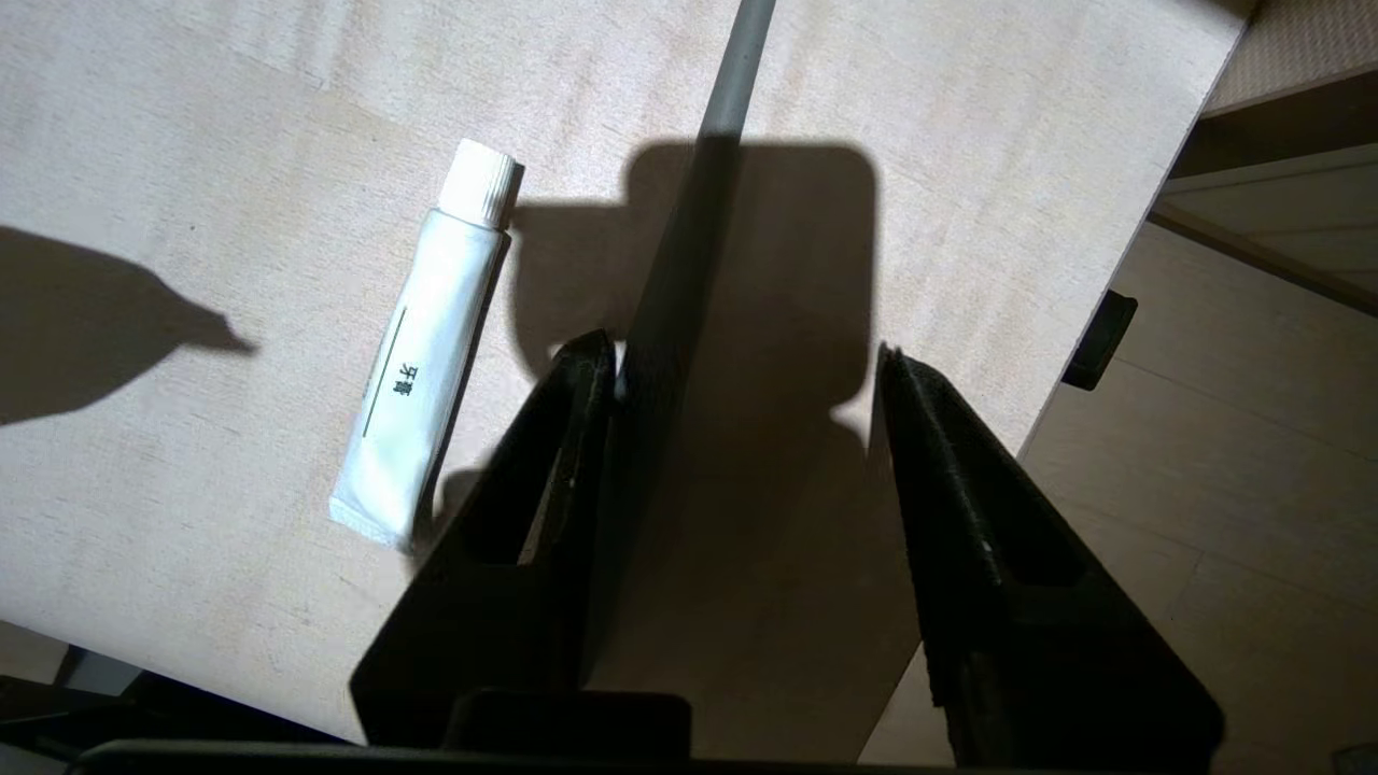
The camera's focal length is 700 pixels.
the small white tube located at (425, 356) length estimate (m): 0.07
